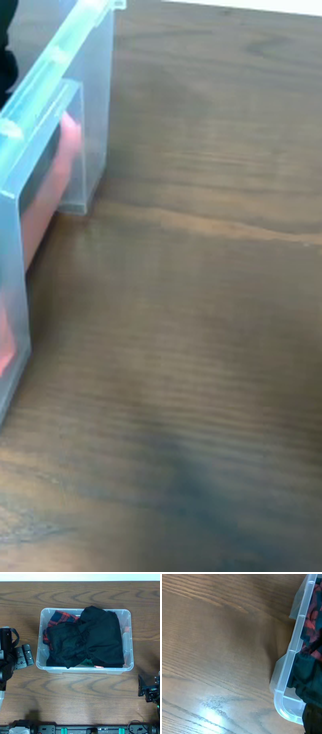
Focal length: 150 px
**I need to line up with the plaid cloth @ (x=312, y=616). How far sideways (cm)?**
From here, 12.6 centimetres right.

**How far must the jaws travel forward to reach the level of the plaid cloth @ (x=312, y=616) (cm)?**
About 15.6 centimetres.

